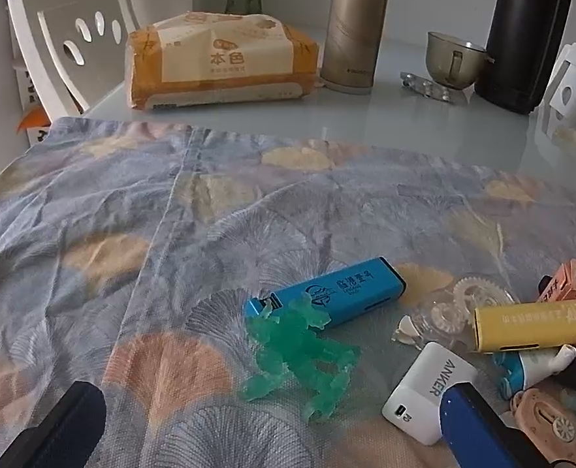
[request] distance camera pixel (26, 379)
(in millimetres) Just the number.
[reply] 137
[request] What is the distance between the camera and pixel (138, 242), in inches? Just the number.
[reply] 8.4
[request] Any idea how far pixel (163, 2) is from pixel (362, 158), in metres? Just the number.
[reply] 0.663
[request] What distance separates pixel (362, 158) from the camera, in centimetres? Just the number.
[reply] 32.4
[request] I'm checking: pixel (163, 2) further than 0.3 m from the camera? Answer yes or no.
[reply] yes
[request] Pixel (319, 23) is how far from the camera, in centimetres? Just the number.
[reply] 90.1
